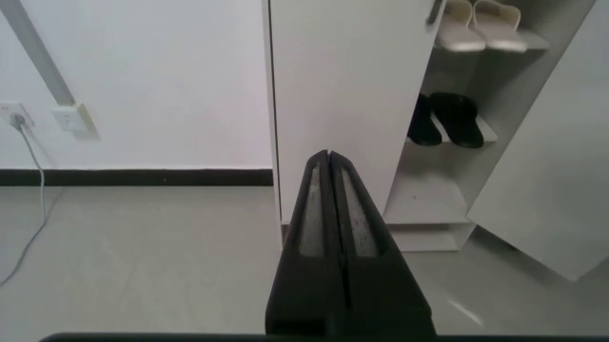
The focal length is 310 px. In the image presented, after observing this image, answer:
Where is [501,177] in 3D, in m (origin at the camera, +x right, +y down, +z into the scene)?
(0.462, 0.008, 0.720)

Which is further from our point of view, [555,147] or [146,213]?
[146,213]

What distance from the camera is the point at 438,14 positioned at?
0.467 m

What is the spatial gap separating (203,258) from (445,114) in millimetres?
777

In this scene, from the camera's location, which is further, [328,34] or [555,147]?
[555,147]

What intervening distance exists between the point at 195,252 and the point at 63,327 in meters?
0.342

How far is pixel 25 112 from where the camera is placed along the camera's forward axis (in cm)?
90.8

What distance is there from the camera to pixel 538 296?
0.864m

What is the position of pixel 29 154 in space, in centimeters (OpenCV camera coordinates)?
(-88.8, -6.3, 101.0)

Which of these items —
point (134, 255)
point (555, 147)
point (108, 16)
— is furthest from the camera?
point (134, 255)

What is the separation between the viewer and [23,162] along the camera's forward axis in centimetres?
103.6

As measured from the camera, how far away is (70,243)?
94.3cm

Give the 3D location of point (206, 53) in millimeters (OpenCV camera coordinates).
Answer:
(-245, -308, 799)

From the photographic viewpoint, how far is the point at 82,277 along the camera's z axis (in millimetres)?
865

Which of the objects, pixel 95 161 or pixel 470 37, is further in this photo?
pixel 95 161

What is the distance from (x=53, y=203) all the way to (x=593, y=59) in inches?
57.15

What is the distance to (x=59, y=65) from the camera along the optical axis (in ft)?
2.669

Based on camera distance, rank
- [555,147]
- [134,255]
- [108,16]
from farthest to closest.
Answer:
[134,255], [108,16], [555,147]

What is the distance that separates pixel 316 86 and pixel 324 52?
0.060 m

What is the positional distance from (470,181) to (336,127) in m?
0.483

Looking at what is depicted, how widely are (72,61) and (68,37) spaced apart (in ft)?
0.201

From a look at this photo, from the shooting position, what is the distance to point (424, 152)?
3.326 ft

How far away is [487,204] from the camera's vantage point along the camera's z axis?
78.3cm
